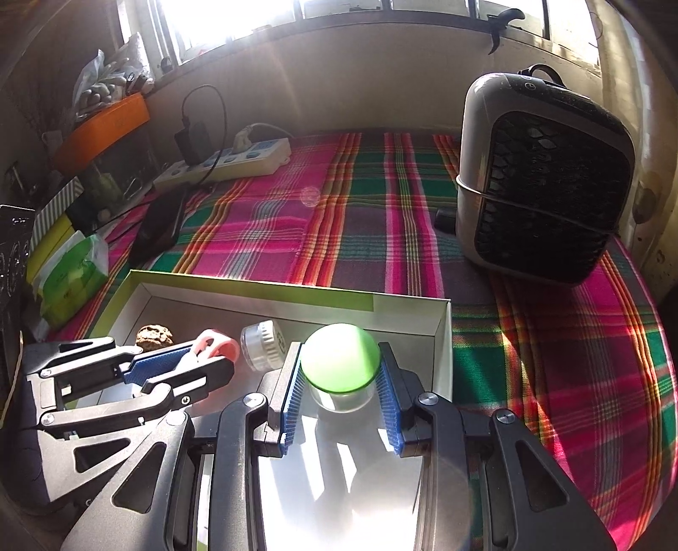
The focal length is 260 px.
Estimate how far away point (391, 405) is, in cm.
7.9
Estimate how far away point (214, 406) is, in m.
0.129
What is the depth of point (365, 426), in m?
0.115
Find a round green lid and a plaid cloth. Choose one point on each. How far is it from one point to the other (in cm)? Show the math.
Round green lid: pixel (340, 358), depth ≈ 10.3 cm
Plaid cloth: pixel (545, 332), depth ≈ 12.8 cm
Offset in the image plane ≈ 13.4 cm
Depth offset = 12.8 − 10.3 = 2.5 cm
Total distance = √(offset in the image plane² + depth offset²) = √(13.4² + 2.5²) = 13.6 cm
